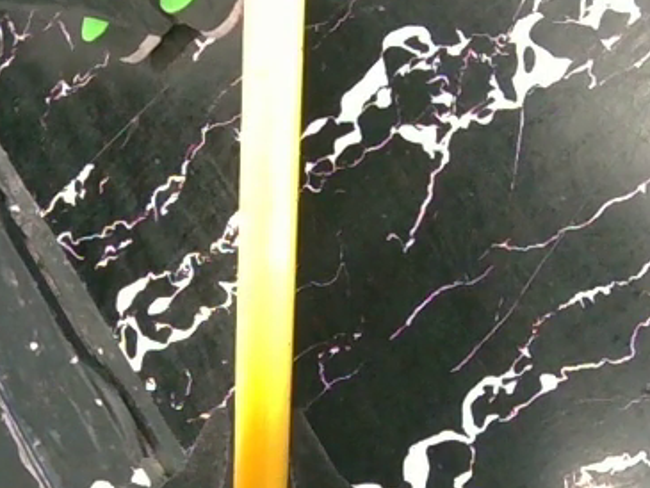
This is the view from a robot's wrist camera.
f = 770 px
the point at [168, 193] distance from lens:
15.0 in
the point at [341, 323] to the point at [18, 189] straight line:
8.0 in
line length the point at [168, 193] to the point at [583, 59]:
7.7 in
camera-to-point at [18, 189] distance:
16.6 in
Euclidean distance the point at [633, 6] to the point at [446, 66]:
2.7 in
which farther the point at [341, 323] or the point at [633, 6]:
the point at [341, 323]
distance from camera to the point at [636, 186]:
11.7 in
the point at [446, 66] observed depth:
12.7 in
